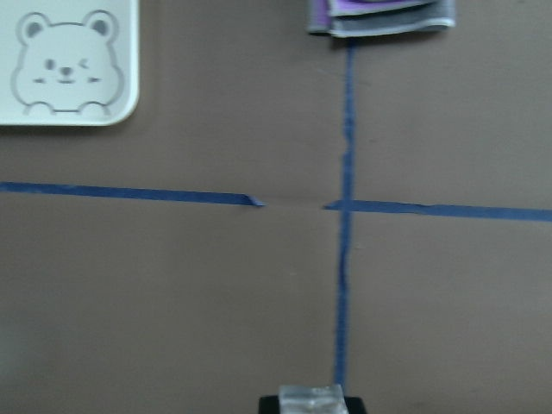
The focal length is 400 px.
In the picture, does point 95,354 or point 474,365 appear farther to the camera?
point 95,354

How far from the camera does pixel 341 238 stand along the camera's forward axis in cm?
35.4

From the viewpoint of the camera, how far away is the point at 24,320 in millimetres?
391

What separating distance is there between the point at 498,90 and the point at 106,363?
17.01 inches

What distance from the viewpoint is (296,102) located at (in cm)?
35.7

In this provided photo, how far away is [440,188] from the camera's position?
343mm

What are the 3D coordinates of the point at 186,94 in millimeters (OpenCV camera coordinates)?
(-83, -103, 369)

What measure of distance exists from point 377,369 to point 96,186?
0.31m

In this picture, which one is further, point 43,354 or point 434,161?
point 43,354

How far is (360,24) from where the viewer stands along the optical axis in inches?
13.42

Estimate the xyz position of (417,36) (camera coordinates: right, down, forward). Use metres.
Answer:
(0.121, -0.146, 0.344)

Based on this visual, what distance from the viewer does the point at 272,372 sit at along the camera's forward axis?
36.2 centimetres

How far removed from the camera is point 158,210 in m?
0.37

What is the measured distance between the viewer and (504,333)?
33.8cm

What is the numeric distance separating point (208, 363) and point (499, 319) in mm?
260

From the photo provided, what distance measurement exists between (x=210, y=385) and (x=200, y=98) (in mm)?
265

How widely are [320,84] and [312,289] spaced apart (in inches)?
7.18

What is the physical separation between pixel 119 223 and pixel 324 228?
7.61 inches

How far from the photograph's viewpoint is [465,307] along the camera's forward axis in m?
0.34

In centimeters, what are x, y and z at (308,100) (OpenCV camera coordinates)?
(2.8, -9.4, 35.5)
